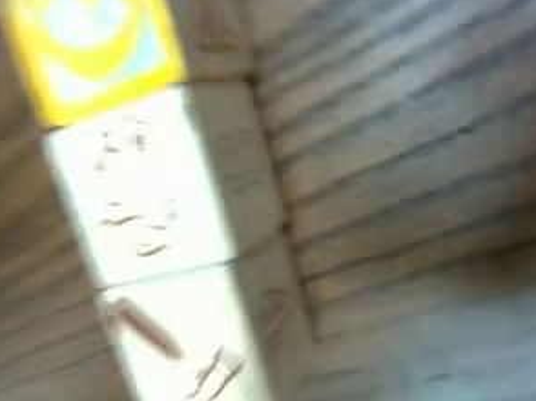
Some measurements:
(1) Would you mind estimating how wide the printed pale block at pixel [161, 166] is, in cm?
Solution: 4.2
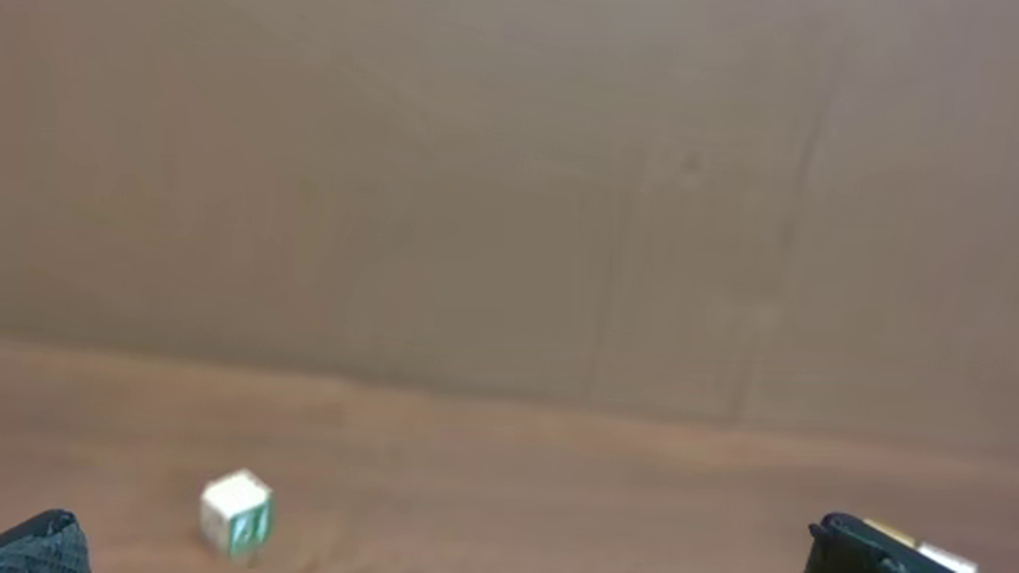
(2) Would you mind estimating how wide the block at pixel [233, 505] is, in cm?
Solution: 4.0
